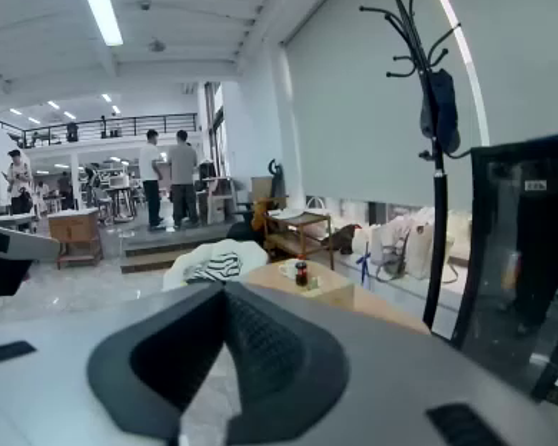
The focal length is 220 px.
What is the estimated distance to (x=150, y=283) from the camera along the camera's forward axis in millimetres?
2072

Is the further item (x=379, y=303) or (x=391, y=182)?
(x=391, y=182)

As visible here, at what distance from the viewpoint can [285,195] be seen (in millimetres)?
2414

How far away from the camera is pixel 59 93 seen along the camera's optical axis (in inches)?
67.24

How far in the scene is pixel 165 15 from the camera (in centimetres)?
141.1

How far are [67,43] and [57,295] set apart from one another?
2981 millimetres

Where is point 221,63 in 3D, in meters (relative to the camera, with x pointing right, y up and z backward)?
(-0.834, 2.527, -2.728)

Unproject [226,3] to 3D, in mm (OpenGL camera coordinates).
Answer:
(-438, 2324, -1512)

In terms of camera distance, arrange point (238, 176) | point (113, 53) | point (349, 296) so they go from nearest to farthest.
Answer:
point (349, 296), point (113, 53), point (238, 176)

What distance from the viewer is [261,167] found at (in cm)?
289.2

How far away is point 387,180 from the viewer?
4.866ft

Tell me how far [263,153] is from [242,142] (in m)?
0.84

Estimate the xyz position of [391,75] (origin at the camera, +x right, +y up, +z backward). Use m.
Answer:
(0.479, 0.554, -0.710)

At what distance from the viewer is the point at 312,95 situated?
1.93 metres

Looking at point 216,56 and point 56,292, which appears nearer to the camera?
point 56,292

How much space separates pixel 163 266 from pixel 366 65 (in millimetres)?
2912

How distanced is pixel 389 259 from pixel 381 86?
1141mm

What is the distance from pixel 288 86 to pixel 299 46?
18.71 inches

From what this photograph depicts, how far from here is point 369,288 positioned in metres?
1.56

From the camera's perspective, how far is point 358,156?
5.442 ft

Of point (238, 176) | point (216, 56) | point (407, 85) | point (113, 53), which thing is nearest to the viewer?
point (407, 85)

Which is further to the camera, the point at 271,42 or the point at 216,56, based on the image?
the point at 216,56

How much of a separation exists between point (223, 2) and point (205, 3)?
0.21 meters
